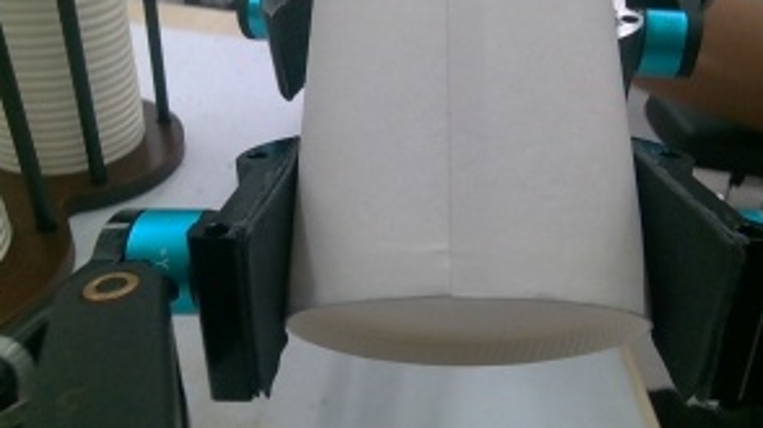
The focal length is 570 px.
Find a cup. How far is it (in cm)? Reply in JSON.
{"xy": [468, 107], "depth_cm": 8.1}
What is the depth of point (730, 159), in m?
0.349
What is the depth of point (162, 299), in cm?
6.8
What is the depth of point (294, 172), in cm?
9.2
